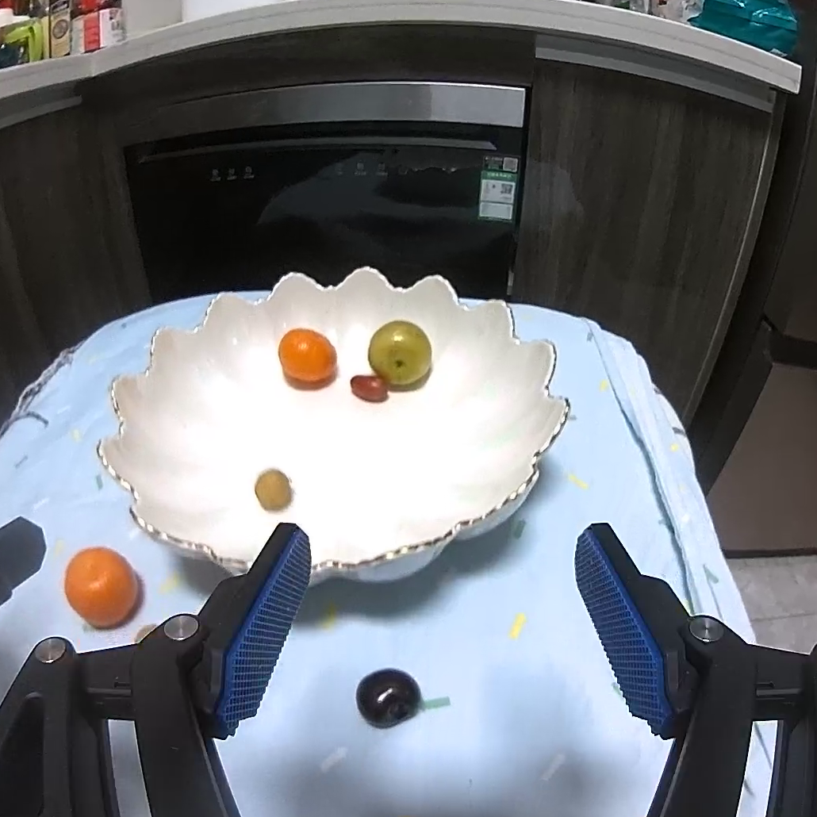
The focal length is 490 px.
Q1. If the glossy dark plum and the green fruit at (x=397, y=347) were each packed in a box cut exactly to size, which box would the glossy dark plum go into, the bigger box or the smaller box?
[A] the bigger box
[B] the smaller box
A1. [B]

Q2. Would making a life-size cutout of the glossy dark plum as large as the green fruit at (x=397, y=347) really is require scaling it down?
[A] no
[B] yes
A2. [A]

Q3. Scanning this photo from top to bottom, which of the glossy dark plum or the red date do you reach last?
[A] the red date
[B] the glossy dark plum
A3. [B]

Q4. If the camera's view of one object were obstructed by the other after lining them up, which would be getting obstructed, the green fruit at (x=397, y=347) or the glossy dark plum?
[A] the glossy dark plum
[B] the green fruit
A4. [B]

